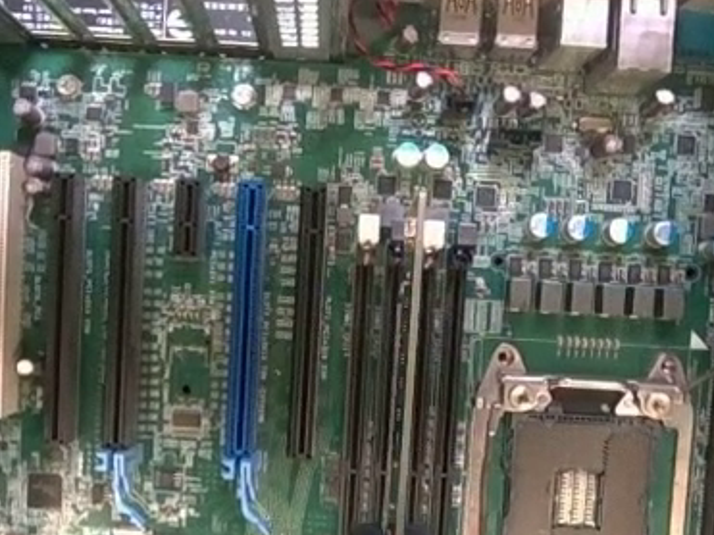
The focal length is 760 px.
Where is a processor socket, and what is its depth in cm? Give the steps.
Pixel: (578, 482)
Edges: (466, 464), (688, 480)
Size in pixels = sqrt((688 - 466)**2 + (480 - 464)**2) = 223 px
Real size ~ 7.7 cm
Depth = focal length * real size / size in pixels = 760 * 7.7 / 223 = 26.2 cm
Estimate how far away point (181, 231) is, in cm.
24.3
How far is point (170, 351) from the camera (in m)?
0.255
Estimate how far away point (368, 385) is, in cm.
25.3
